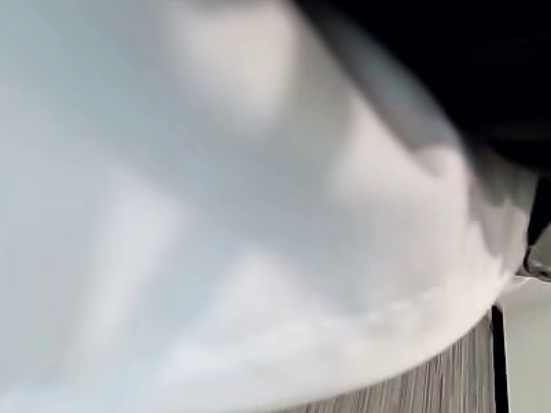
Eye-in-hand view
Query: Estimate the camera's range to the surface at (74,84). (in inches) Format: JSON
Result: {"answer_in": 2.8}
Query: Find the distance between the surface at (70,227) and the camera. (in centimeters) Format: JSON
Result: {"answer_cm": 7.3}
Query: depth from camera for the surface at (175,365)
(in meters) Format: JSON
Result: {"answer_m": 0.079}
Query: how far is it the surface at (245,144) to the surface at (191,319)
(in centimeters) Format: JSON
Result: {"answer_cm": 3.2}
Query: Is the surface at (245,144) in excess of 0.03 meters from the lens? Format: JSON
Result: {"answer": true}
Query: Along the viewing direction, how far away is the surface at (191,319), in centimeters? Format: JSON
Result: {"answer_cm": 7.7}
